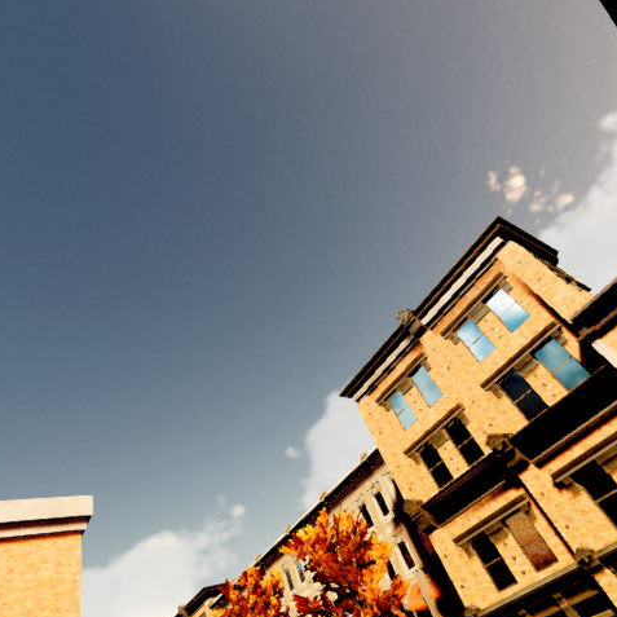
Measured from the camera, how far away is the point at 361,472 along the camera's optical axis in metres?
26.5

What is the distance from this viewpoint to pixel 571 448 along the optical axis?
1431cm

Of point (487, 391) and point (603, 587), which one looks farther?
point (487, 391)

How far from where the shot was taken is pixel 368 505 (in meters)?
25.6

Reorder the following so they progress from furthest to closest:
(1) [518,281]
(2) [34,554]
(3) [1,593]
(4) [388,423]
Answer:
(4) [388,423] > (1) [518,281] > (2) [34,554] > (3) [1,593]

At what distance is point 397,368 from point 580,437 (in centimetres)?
832

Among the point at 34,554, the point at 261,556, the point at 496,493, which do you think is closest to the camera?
the point at 34,554

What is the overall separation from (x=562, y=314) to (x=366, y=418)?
10345 mm

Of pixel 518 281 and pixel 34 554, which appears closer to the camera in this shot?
pixel 34 554

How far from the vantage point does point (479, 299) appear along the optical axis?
59.1 feet

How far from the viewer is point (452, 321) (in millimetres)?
18752

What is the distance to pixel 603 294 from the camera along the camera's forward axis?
13.7 m

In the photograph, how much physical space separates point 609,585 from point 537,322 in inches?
340

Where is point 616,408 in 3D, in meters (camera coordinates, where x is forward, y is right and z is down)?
(13.56, 9.96, 3.29)

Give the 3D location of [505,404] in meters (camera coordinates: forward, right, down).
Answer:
(16.37, 7.74, 3.84)

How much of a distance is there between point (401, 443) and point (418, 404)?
6.88 feet

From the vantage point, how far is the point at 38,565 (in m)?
10.9

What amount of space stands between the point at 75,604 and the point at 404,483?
1349 cm

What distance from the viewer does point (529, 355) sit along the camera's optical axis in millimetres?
15899

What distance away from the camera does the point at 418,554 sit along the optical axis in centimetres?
2222

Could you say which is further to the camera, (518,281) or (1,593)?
(518,281)

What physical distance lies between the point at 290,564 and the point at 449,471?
19144 mm

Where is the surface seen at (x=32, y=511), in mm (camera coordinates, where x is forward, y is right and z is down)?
(11632, -8069, 5993)
